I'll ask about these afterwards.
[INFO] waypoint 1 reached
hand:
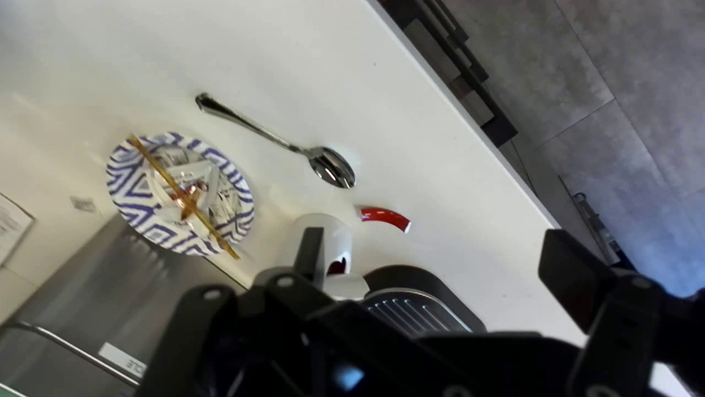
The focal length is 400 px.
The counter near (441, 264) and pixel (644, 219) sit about 124.7cm from each other.
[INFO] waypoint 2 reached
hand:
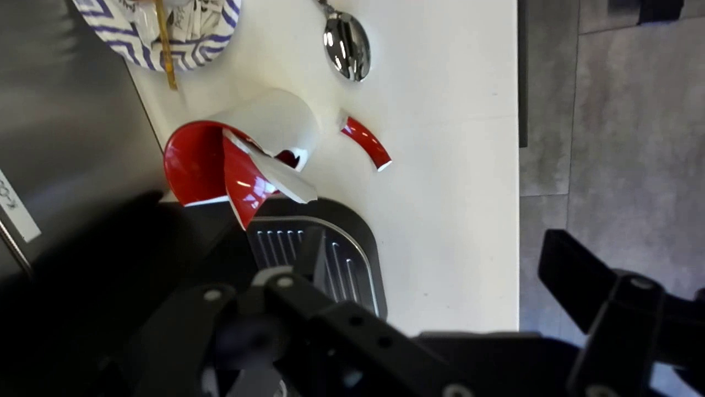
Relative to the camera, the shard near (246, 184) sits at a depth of 30.7cm.
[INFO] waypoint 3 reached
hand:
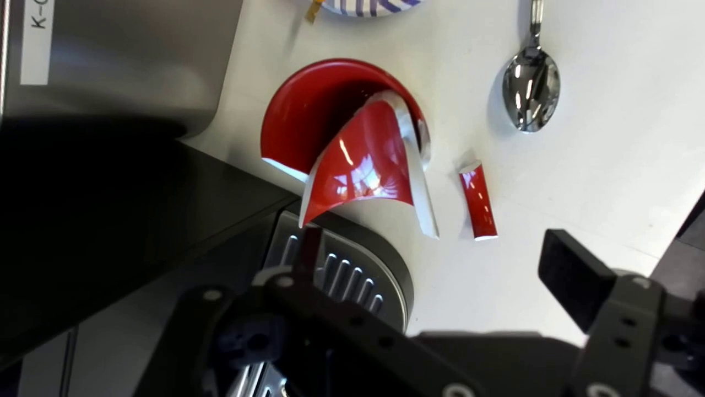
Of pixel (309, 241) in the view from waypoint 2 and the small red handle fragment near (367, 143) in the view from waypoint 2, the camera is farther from the small red handle fragment near (367, 143) in the view from waypoint 2.
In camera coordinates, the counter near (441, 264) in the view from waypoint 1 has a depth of 47.0cm.
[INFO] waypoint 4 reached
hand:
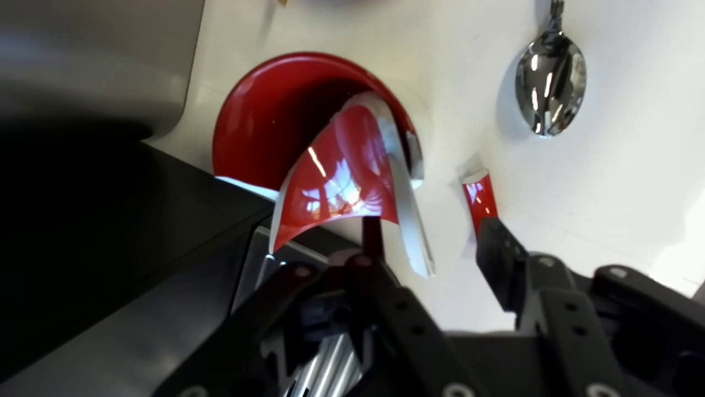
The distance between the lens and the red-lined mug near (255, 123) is 18.3cm.
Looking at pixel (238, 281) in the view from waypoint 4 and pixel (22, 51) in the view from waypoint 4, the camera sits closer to pixel (22, 51) in the view from waypoint 4.
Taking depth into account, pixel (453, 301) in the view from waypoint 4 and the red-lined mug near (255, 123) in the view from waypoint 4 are 18.0cm apart.
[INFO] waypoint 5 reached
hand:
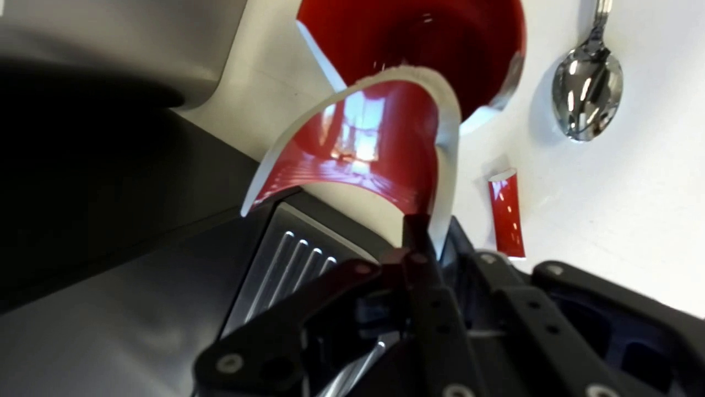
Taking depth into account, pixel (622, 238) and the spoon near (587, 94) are 9.0cm apart.
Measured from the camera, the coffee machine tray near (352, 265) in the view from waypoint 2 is 38.6cm away.
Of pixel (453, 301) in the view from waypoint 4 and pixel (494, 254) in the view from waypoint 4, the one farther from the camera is pixel (453, 301) in the view from waypoint 4.
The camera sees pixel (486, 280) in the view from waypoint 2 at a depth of 40.5cm.
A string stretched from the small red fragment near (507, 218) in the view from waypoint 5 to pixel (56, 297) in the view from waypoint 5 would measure 22.8cm.
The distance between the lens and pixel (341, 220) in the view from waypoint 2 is 38.3cm.
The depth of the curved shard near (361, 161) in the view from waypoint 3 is 22.7cm.
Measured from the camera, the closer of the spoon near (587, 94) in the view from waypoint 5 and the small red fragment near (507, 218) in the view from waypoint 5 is the spoon.
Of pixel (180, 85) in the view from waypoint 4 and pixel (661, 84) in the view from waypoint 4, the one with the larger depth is pixel (180, 85) in the view from waypoint 4.
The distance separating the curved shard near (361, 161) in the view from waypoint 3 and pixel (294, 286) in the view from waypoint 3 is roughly 12.5cm.
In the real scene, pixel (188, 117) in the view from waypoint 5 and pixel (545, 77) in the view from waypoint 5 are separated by 25.8cm, point to point.
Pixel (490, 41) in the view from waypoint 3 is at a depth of 27.4cm.
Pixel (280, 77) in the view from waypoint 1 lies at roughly 36.1cm from the camera.
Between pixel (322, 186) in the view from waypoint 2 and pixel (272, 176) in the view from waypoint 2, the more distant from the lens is pixel (322, 186) in the view from waypoint 2.
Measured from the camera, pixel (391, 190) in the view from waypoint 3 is 23.1cm away.
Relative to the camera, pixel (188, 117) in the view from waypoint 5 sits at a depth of 32.1cm.
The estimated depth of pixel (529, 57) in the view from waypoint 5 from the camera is 23.8cm.
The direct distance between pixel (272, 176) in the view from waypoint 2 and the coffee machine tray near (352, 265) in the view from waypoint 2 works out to 14.8cm.
